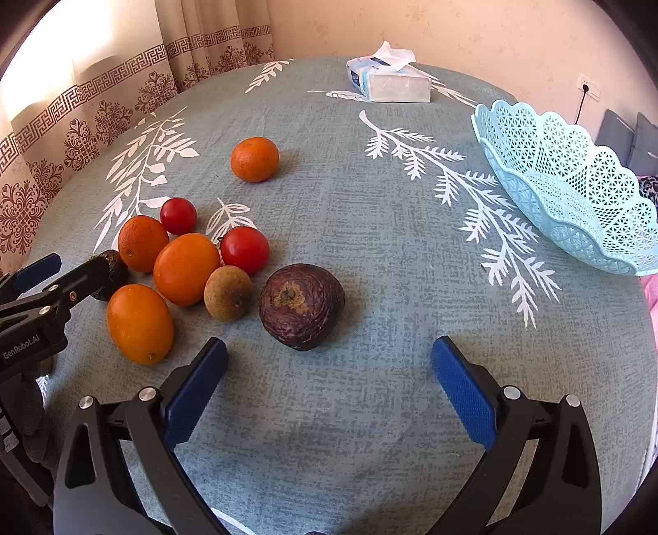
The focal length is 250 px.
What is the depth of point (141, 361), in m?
0.096
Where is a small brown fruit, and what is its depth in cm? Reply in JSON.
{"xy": [228, 293], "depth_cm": 11.2}
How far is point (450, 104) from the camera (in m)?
0.277
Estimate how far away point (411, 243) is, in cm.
14.4
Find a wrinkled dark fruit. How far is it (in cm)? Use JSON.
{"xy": [302, 306], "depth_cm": 10.4}
